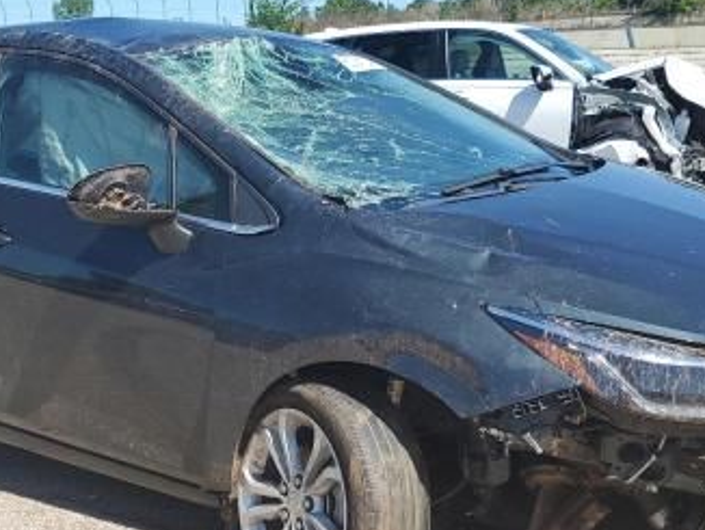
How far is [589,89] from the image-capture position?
35.2ft

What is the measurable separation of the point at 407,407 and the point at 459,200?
65 centimetres

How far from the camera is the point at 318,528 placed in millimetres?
3591

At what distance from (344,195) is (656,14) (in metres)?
50.4

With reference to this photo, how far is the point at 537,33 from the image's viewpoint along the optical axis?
1253cm

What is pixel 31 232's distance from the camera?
4.19 meters

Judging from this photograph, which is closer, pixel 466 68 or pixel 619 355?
pixel 619 355

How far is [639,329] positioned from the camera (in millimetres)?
3252

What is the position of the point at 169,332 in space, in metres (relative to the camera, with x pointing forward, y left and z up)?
(3.85, 0.55, -0.20)

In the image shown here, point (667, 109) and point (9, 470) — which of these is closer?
point (9, 470)

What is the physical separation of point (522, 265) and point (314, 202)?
0.65m

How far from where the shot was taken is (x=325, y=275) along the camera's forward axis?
3.58 metres

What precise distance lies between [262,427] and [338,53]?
6.03 ft

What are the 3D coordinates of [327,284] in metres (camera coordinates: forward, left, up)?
(3.56, 0.07, -0.05)

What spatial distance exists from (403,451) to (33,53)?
6.56 feet

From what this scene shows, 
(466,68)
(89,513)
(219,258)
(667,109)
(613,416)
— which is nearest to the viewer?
(613,416)

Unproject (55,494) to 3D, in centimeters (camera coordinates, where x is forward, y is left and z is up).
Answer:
(471, 110, -85)

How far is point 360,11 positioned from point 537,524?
5029 centimetres

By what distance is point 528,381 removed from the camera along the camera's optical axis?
10.6 feet

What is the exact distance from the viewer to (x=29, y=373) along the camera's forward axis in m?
4.25

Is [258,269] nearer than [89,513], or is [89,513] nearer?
[258,269]

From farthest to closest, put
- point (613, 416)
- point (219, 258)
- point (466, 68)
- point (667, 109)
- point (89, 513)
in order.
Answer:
point (466, 68) > point (667, 109) > point (89, 513) > point (219, 258) > point (613, 416)

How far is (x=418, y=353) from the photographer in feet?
11.1
